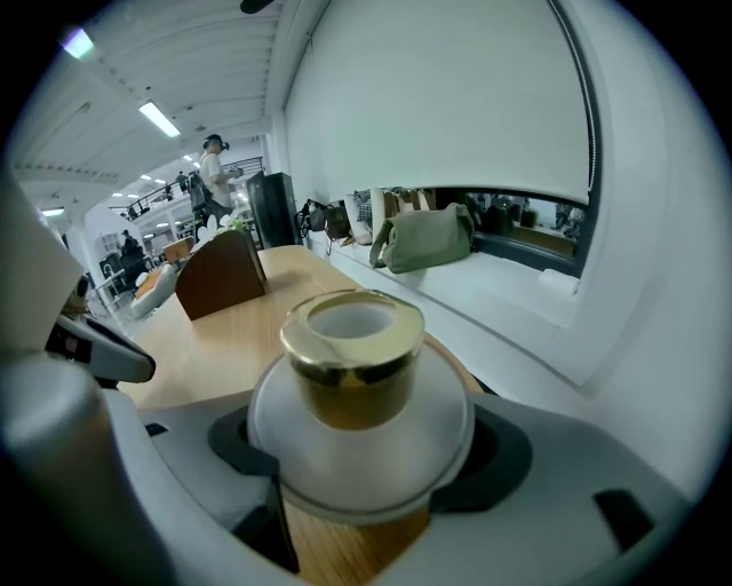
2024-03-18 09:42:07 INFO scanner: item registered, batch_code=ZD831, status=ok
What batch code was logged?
The logged batch code was ZD831.

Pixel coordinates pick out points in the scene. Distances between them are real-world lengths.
What is the direct line distance between the spot at pixel (464, 298) and the spot at pixel (455, 256)?
roughly 163 millimeters

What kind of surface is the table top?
Light wood

camera to the green bag located at (430, 237) distance pls
roughly 471 millimeters

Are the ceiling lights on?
Yes, they are.

Of the spot at pixel (455, 256) and the spot at pixel (214, 220), which is a longer way from the camera?
the spot at pixel (455, 256)

Is the spot at pixel (464, 298) further back in the scene than the spot at pixel (254, 155)?
no

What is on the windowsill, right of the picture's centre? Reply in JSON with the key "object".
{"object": "bag"}

